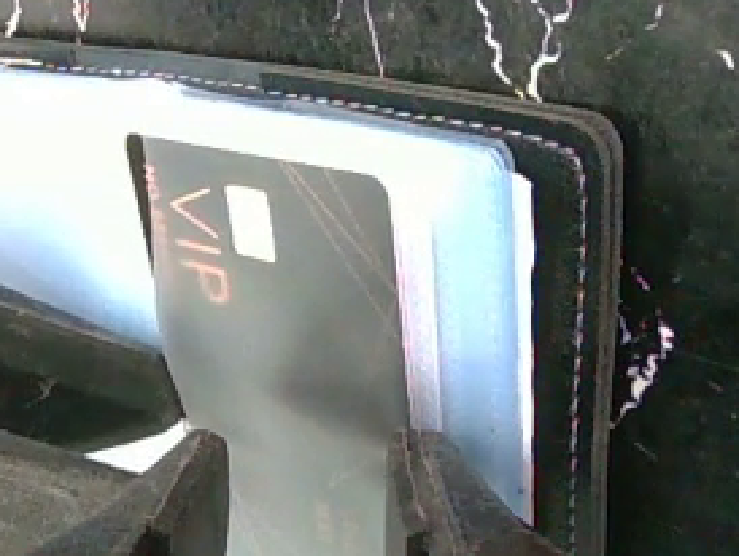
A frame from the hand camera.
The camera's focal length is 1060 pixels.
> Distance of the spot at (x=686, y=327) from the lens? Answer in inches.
5.1
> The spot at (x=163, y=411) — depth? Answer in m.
0.186
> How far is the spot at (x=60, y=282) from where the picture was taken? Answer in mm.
193
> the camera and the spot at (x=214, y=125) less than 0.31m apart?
yep
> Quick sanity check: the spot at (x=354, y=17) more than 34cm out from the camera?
nope
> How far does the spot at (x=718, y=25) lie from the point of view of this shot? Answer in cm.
11.4
